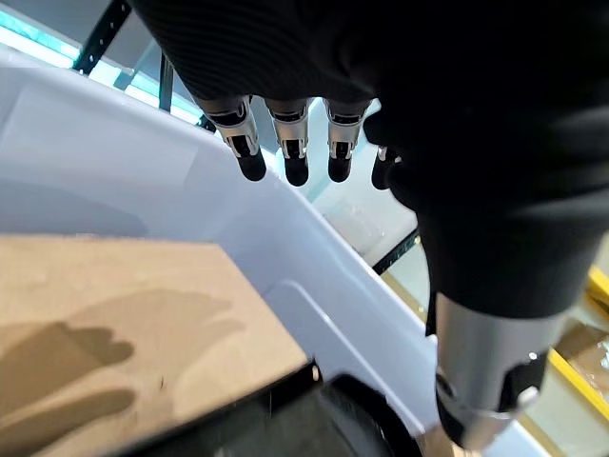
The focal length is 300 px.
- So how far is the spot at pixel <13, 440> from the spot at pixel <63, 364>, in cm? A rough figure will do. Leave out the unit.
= 3
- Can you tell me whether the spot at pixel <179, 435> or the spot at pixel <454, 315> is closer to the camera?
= spot at pixel <454, 315>
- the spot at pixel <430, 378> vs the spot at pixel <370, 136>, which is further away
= spot at pixel <430, 378>
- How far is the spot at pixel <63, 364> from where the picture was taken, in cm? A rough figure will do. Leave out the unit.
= 11
